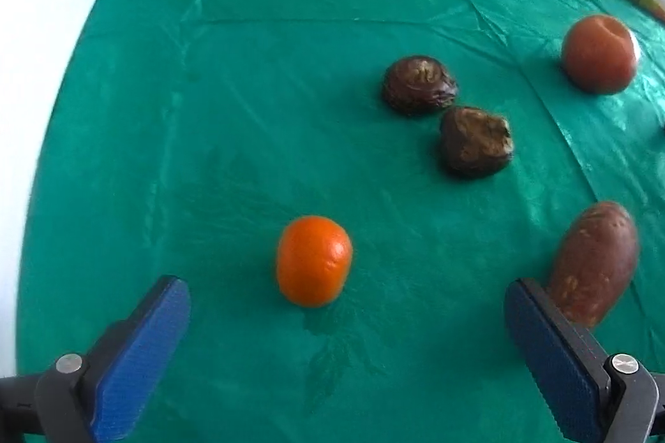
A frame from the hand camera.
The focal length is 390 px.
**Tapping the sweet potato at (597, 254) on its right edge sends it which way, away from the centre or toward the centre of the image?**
Toward the centre.

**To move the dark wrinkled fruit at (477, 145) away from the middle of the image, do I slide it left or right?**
Right.

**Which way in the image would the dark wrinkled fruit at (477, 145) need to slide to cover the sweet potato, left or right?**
Right.

